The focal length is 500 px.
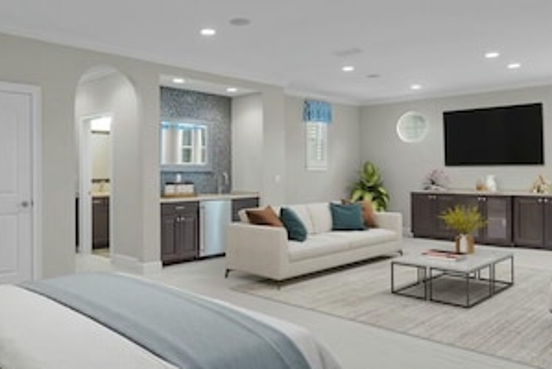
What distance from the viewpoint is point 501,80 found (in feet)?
26.3

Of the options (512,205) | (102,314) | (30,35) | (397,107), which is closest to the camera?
(102,314)

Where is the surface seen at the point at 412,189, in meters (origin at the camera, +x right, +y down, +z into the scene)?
(2.47, 0.07, 9.54)

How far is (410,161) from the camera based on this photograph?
9554 millimetres

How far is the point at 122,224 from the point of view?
6203 millimetres

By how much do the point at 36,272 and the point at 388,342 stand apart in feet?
11.0

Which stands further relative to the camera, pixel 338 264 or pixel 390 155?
pixel 390 155

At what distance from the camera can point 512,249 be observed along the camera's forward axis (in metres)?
7.81

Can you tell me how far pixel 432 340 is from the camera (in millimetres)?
3733

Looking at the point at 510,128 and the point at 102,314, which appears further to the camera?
the point at 510,128

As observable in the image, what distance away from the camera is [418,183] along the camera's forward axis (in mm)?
9492

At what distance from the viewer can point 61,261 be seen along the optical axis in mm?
4923

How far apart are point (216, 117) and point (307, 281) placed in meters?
3.54

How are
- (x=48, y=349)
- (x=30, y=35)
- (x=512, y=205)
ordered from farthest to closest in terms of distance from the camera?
(x=512, y=205) > (x=30, y=35) > (x=48, y=349)

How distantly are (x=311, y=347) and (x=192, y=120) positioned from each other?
5942 mm

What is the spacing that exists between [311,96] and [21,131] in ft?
17.7

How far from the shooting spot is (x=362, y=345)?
3604 millimetres

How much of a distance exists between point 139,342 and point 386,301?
10.7 feet

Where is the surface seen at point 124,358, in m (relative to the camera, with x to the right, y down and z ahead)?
(-0.52, 0.59, 1.66)

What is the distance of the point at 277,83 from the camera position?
304 inches

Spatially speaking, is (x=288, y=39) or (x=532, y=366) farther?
(x=288, y=39)

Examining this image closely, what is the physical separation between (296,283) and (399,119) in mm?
5285

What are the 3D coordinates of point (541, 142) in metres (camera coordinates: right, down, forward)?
(4.06, -0.66, 8.20)
